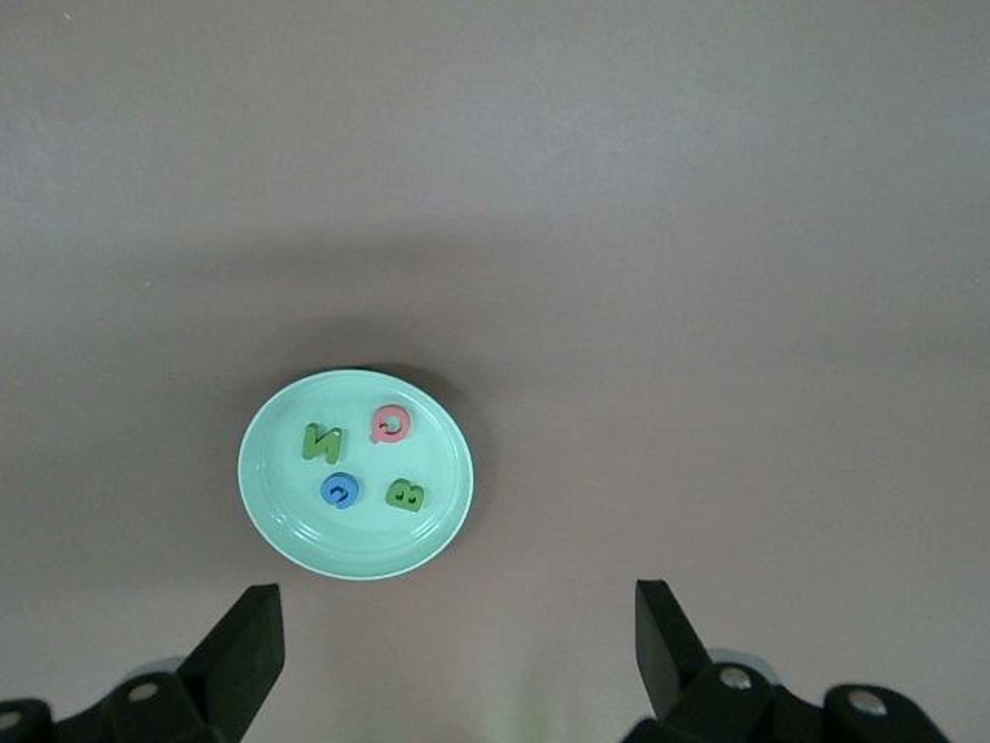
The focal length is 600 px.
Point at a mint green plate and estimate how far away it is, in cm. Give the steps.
Pixel: (365, 540)
Edges: (238, 475), (472, 475)
Size in the image = 472 - 238 = 234 px
True size ≈ 19.6 cm
Distance = focal length * true size / size in the image = 600 * 19.6 / 234 = 50.3 cm
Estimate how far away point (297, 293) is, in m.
0.485
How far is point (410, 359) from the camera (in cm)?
50.5
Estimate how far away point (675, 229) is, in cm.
48.0
